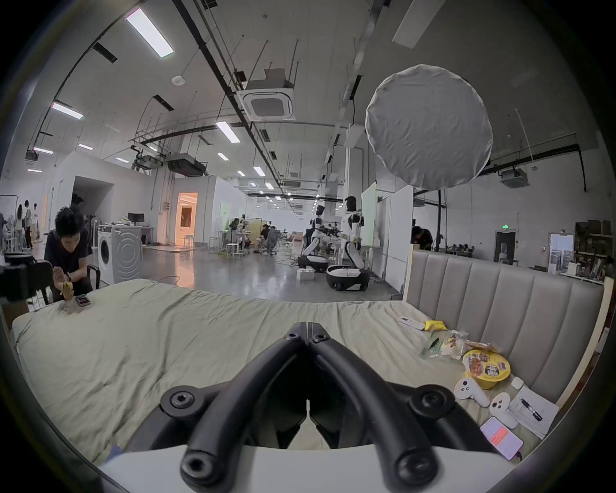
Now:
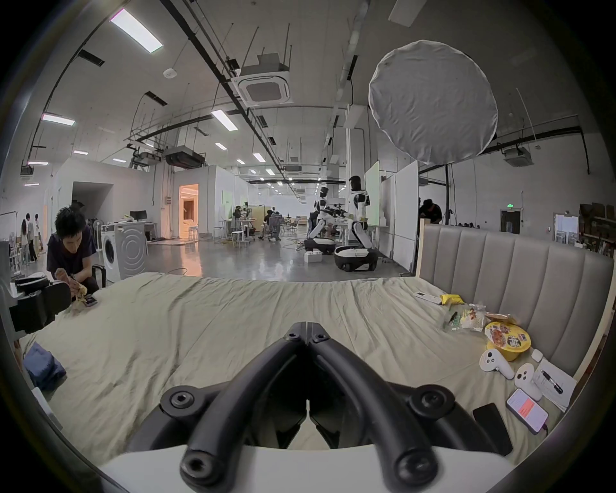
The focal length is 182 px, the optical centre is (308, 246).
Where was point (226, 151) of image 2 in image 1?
[227, 161]
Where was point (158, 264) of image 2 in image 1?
[151, 269]
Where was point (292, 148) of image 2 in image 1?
[293, 164]
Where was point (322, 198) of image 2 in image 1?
[318, 216]
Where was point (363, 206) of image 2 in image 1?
[357, 227]
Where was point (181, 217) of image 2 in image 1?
[178, 224]
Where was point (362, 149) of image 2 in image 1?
[360, 169]
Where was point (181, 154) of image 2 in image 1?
[183, 162]
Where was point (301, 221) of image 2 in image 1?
[297, 236]
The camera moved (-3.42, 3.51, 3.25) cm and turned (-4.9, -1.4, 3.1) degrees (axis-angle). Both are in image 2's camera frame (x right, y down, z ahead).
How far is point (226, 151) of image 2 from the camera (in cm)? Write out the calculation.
In image 1: (227, 161)
Lens distortion: too large to triangulate
Depth by eye ~ 669.1 cm
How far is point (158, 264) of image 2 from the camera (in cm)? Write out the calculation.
In image 1: (151, 269)
Lens distortion: too large to triangulate
Depth by eye ~ 294.7 cm
